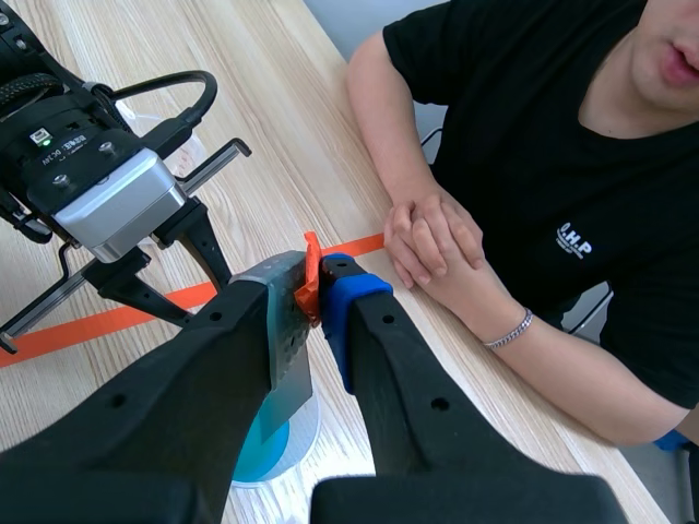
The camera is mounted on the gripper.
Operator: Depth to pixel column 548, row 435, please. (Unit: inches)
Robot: The estimated depth of pixel column 548, row 435 from the camera is 18.8 inches.
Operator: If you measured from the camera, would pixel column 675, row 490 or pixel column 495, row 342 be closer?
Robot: Between pixel column 495, row 342 and pixel column 675, row 490, the nearer to the camera turns out to be pixel column 495, row 342.
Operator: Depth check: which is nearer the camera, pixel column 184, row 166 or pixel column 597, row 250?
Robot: Between pixel column 184, row 166 and pixel column 597, row 250, the one closer to the camera is pixel column 184, row 166.
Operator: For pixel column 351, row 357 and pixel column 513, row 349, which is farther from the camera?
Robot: Between pixel column 513, row 349 and pixel column 351, row 357, the one that lies farther from the camera is pixel column 513, row 349.
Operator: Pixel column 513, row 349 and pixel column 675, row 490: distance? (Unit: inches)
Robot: From pixel column 513, row 349 to pixel column 675, row 490 it is 63.0 inches.
